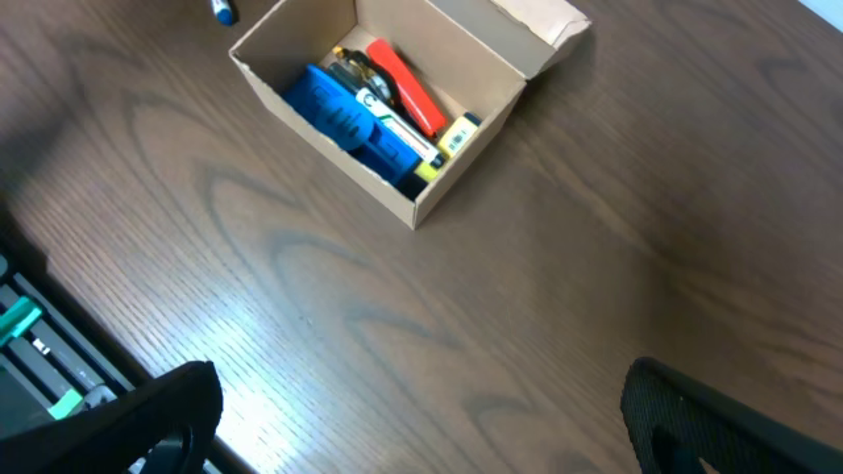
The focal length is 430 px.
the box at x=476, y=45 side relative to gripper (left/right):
right
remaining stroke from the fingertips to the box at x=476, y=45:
299 millimetres
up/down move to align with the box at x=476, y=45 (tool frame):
up by 68 millimetres
